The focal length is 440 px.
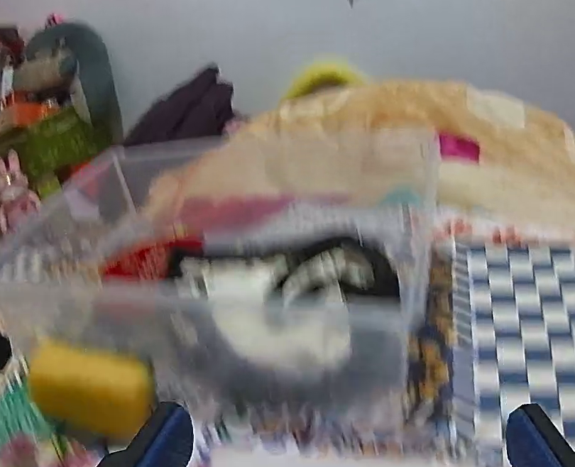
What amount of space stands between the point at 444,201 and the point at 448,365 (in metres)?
0.37

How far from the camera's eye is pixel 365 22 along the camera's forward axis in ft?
4.57

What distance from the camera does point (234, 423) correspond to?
0.19m

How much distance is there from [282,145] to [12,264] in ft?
0.64

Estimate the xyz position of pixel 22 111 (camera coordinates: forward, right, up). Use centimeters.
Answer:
(138.4, -99.6, 48.3)

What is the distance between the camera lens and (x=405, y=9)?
1.33 m

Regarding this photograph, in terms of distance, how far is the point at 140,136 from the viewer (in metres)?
0.95

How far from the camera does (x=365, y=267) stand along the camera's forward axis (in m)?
0.21

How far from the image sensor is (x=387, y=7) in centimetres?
134.3

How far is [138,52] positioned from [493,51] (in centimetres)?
134.5

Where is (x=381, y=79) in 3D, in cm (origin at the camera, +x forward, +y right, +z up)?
(148.7, 32.0, 56.2)

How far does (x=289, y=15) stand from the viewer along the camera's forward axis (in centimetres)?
144.3

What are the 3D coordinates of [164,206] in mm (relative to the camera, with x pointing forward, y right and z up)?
(348, -100, 24)

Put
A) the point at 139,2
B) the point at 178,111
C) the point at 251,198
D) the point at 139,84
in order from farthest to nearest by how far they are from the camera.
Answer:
the point at 139,84, the point at 139,2, the point at 178,111, the point at 251,198

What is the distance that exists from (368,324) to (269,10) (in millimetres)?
1558

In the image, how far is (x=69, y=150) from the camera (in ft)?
5.14

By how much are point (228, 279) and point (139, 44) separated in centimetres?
170.0

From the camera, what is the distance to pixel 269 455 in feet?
0.53

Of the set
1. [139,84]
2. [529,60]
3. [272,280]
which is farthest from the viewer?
[139,84]

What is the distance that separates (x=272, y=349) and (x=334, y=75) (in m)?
1.48

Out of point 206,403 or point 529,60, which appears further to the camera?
point 529,60

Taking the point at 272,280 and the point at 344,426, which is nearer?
the point at 344,426

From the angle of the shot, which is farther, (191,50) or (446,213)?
(191,50)
